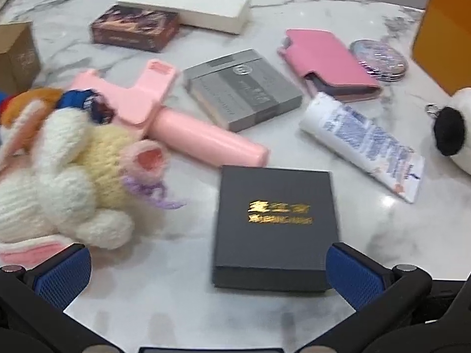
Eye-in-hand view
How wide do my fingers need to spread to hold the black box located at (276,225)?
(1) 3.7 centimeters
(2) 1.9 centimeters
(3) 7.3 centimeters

3

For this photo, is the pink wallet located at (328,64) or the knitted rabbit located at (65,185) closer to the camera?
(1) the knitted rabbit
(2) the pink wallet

1

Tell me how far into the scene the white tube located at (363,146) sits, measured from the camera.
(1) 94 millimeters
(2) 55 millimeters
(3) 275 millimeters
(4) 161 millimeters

3

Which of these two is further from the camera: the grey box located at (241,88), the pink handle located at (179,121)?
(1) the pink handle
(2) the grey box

2

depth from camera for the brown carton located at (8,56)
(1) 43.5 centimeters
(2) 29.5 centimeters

2

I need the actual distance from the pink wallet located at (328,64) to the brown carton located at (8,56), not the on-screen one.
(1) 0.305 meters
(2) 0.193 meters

1

